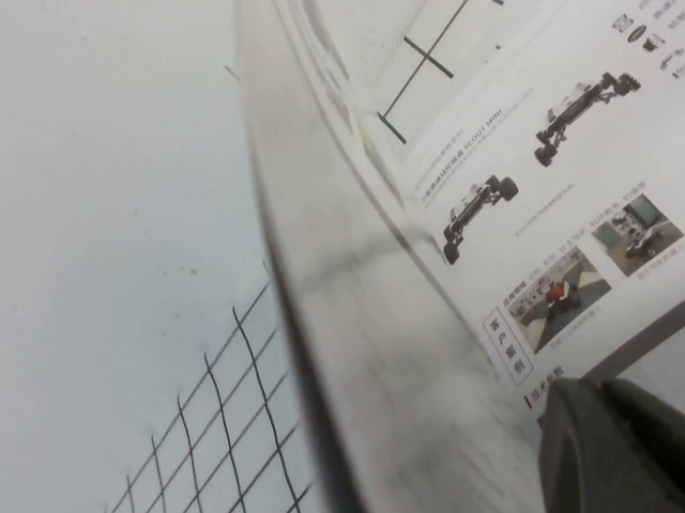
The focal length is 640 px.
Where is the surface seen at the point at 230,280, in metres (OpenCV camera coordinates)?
(-0.084, 0.012, 0.501)

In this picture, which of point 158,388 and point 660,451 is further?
point 158,388

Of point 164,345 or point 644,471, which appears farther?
point 164,345

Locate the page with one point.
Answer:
(353, 322)

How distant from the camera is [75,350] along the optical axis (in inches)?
19.29

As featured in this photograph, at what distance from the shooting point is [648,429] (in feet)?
0.300

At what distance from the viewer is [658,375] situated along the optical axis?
0.253 metres

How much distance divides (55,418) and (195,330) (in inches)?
5.26

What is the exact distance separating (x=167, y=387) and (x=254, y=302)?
4.33 inches

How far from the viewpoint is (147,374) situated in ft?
1.750

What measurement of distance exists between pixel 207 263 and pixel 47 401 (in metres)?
0.171

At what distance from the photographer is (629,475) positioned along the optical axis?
0.079 metres

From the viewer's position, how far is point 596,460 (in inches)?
3.24

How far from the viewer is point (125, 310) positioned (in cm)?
48.5

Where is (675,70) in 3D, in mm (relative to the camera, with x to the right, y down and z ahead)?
(152, -88, 294)

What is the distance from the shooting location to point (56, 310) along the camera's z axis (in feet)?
1.514

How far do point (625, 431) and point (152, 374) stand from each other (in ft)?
1.608
